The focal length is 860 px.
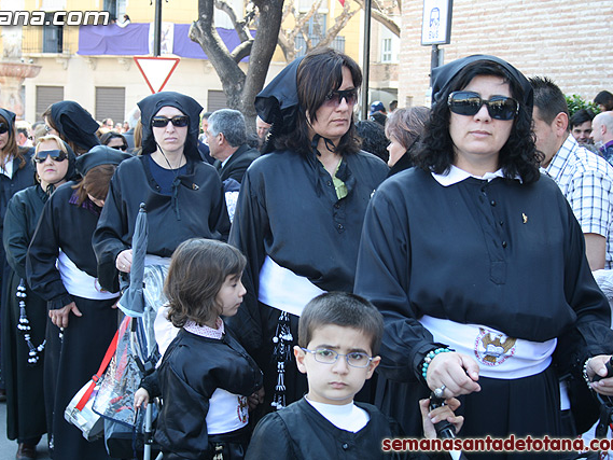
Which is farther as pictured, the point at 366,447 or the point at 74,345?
the point at 74,345

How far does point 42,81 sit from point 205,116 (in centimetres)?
3647

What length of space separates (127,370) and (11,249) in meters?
2.03

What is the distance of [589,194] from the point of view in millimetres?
4636

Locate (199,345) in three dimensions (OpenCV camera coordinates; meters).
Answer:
(-0.47, 0.50, 3.74)

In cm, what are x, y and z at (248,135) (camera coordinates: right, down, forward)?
(-62, -101, 911)

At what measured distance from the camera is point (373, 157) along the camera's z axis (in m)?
4.32

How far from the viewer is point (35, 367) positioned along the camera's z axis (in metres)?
6.09

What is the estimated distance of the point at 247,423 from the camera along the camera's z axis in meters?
3.87

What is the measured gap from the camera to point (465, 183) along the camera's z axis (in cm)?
304

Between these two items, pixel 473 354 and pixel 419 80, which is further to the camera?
pixel 419 80

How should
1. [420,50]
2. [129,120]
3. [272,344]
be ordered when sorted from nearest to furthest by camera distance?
[272,344]
[129,120]
[420,50]

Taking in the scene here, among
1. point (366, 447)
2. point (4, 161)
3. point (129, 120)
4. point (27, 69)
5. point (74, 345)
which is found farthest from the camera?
point (27, 69)

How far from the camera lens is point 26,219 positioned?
20.0 feet

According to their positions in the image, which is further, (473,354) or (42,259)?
(42,259)

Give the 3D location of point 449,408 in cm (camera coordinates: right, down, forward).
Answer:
(45, 57, 272)

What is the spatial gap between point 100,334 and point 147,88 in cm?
3767

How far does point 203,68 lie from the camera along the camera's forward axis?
137 ft

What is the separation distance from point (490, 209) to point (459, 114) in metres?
0.35

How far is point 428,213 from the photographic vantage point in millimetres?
2940

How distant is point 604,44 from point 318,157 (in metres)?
11.7

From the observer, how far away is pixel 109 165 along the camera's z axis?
18.1ft

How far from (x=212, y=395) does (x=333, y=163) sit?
4.10 feet
